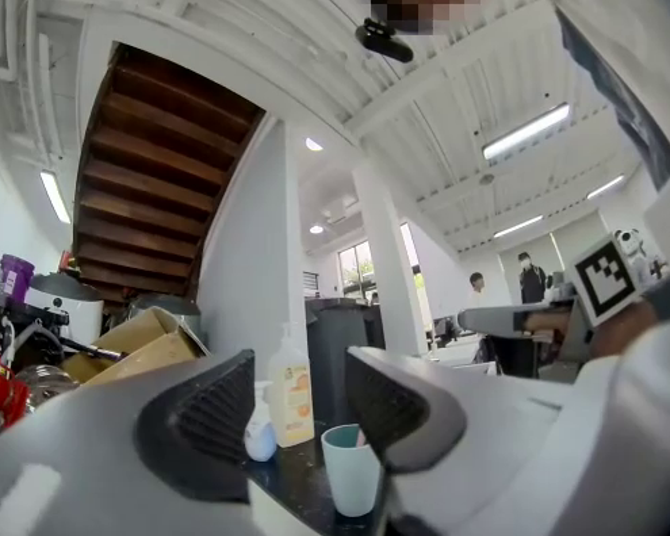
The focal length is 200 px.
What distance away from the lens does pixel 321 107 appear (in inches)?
50.15

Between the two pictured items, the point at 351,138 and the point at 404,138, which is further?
the point at 404,138

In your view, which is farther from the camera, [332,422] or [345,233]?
[345,233]

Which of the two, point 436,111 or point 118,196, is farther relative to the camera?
point 436,111

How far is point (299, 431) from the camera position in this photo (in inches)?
15.99

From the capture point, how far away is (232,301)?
1.288 metres

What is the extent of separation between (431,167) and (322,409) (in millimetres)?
2699

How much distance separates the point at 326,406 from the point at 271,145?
5.763 ft

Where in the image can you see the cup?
[351, 469]

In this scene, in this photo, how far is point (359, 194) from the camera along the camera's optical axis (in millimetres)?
1785

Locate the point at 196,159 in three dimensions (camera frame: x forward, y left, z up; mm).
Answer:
(1284, 1100, 889)

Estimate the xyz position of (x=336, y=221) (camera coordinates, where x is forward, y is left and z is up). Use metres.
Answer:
(6.462, -0.062, 1.498)

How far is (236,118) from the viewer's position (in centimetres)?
118.0

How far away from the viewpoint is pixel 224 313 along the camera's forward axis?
1353 mm

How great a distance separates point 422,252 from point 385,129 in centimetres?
507.6

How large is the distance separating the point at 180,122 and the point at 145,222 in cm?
89.9

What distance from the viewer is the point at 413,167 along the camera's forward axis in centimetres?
228.0

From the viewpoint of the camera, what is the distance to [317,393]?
1003 mm
